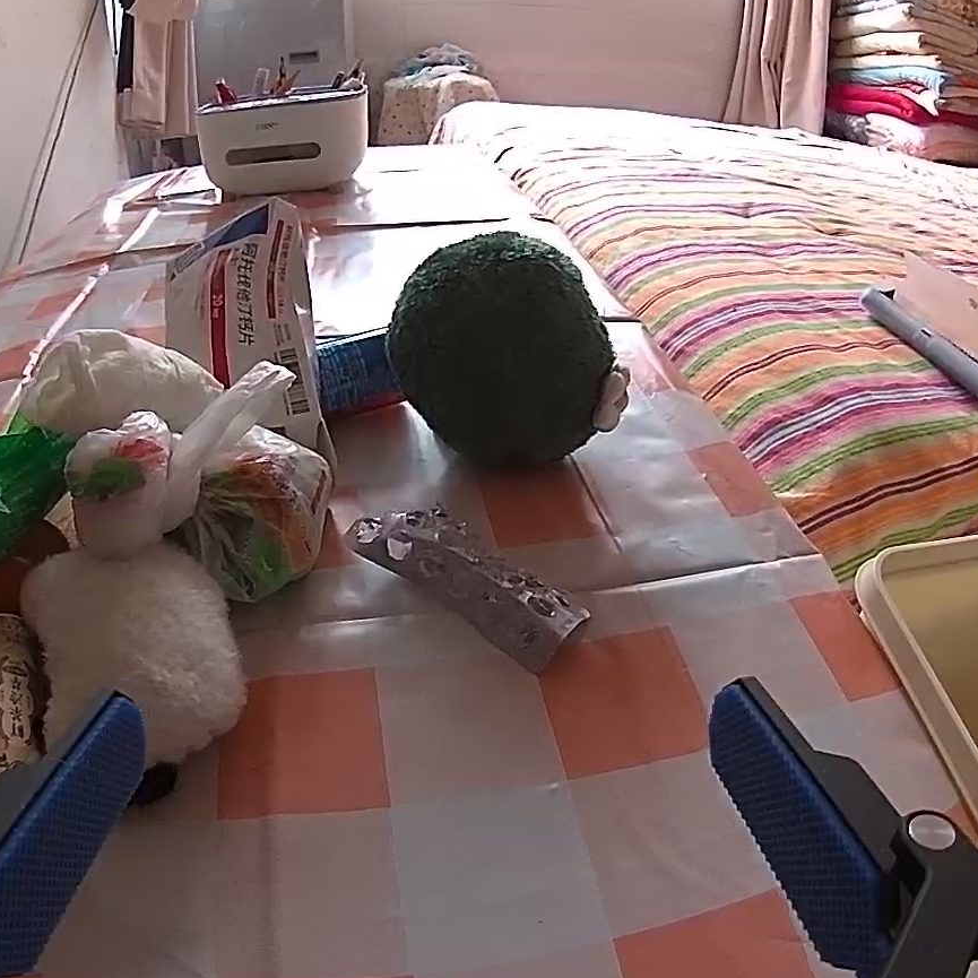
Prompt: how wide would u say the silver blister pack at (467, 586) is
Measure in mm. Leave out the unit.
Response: 27

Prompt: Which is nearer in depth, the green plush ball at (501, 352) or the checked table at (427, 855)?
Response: checked table

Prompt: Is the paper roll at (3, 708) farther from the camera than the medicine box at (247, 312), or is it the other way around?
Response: medicine box

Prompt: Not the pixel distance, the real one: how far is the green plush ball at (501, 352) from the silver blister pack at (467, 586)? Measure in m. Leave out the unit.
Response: 0.103

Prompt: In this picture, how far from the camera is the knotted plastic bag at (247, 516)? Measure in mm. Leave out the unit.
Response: 245

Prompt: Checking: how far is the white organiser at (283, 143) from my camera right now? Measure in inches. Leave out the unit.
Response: 27.9

